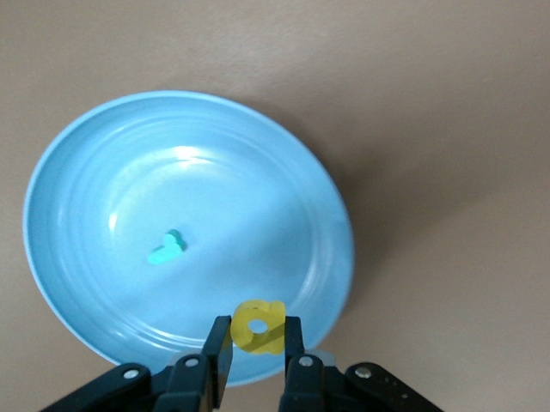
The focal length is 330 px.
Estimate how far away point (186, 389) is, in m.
0.097
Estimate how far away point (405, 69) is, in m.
0.187
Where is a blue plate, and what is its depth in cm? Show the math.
Location: (193, 165)
Edge pixels: (27, 251), (342, 201)
Span in the image = √((342 - 27)² + (251 - 201)²) = 319 px
True span ≈ 18.7 cm
Distance = focal length × true span / span in the image = 330 × 18.7 / 319 = 19.3 cm
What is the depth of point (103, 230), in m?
0.212
